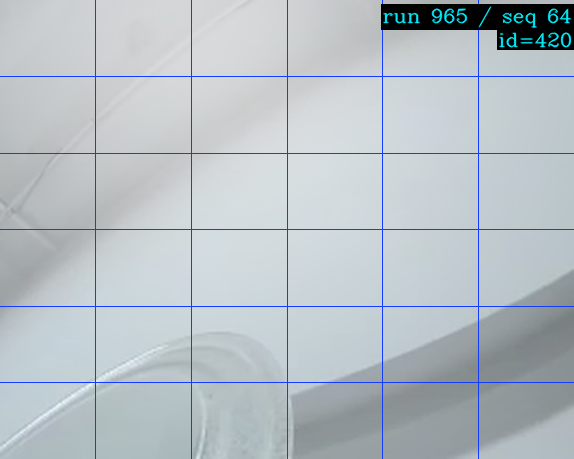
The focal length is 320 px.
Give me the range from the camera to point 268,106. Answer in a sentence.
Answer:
Its depth is about 5.6 ft.
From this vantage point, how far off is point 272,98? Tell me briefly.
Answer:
Estimated at 5.8 ft.
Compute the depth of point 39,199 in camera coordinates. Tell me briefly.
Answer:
Roughly 5.5 ft from the viewpoint.
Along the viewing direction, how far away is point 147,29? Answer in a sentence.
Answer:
The camera is 5.4 ft from point 147,29.
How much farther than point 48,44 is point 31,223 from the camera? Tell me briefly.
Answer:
About 0.8 ft.
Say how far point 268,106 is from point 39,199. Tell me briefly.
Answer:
Somewhere around 4.7 ft.
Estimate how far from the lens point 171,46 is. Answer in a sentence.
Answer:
It's about 5.7 ft away.
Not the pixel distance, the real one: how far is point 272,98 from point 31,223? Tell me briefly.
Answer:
Close to 5.4 ft.
